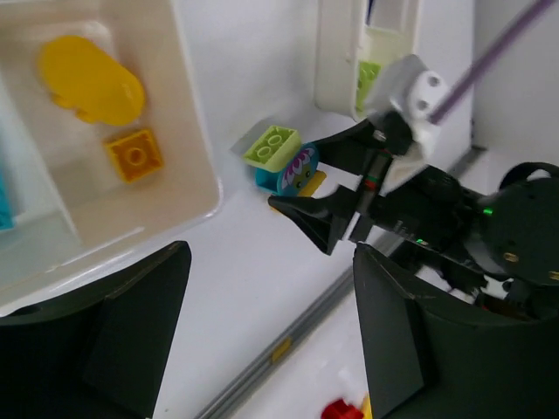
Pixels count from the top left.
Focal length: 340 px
For someone facing the camera, would it be right to tell them the lime green plastic brick at (276, 147) is on their left compared to the yellow lego at (134, 154)? -> yes
To tow the yellow lego at (134, 154) further from the centre of the photo, which side of it should the rope be tied to, left or right? -> left
